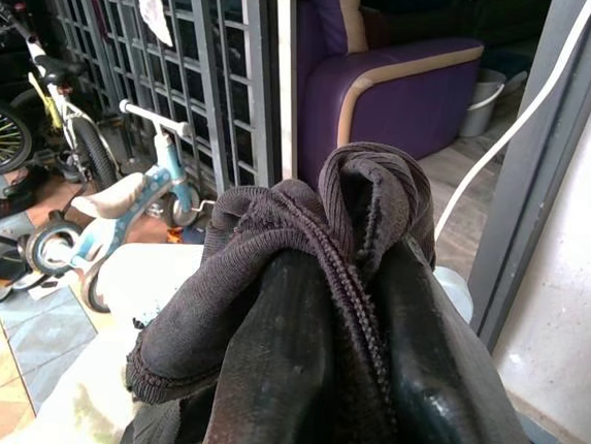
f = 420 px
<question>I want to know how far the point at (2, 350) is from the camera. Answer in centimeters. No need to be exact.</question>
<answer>111 cm.</answer>
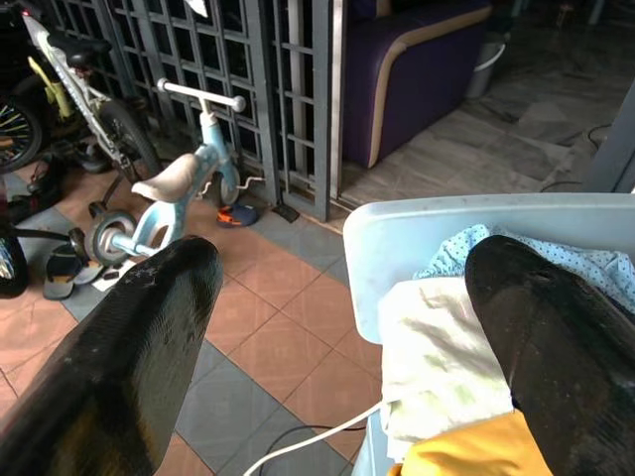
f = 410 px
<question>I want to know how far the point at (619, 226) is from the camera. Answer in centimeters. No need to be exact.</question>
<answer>42 cm.</answer>
